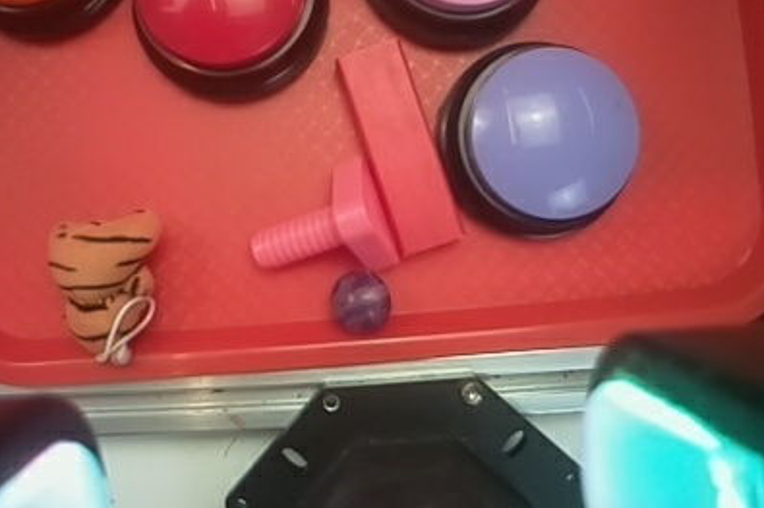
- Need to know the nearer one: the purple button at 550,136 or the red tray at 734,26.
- The purple button.
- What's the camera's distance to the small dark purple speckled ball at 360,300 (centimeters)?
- About 26.3 cm.
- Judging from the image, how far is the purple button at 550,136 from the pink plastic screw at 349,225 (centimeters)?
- About 8.8 cm.
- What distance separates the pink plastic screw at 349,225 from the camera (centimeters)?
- About 24.4 cm.
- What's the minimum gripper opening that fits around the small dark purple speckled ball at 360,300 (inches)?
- About 0.9 in.
